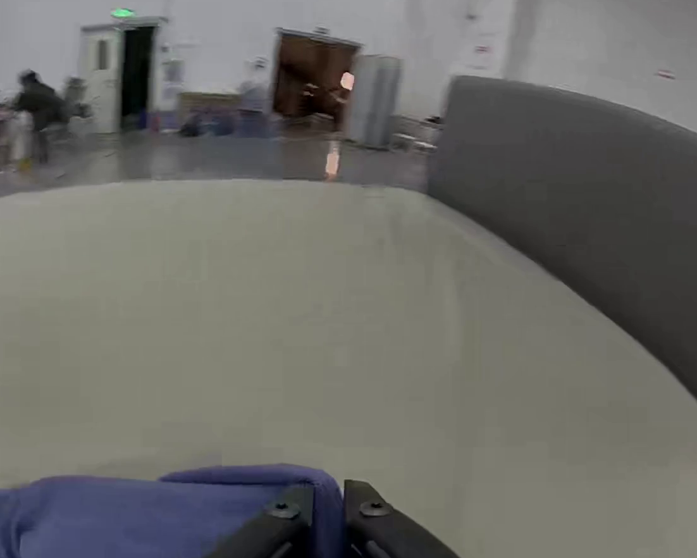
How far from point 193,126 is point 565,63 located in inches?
279.03

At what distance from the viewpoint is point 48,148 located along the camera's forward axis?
3.39 metres

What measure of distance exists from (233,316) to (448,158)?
108.8 cm

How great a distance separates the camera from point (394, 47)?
21.908 feet

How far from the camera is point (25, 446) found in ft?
0.75

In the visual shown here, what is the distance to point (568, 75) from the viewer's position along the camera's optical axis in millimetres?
5642

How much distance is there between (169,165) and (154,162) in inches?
11.88

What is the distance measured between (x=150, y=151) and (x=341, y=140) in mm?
4010

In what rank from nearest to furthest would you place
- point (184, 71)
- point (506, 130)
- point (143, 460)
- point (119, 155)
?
point (143, 460) < point (506, 130) < point (119, 155) < point (184, 71)

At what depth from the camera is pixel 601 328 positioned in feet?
2.31

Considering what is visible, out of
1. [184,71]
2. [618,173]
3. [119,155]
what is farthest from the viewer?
[184,71]

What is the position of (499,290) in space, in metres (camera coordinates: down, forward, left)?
(0.019, 0.749, -0.331)

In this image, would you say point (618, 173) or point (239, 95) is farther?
point (239, 95)

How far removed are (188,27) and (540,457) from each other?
7209 mm

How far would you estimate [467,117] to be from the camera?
117.9cm

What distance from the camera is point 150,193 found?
3.039 feet

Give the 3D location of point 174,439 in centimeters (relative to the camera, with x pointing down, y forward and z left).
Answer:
(15.1, 29.5, 16.7)

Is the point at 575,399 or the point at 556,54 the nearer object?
the point at 575,399

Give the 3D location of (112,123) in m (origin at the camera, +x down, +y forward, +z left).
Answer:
(-2.977, 5.260, 4.141)

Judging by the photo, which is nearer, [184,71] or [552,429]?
[552,429]

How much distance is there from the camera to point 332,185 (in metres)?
1.27

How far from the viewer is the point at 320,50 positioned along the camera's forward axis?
6.55m

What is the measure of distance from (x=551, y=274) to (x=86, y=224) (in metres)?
1.20
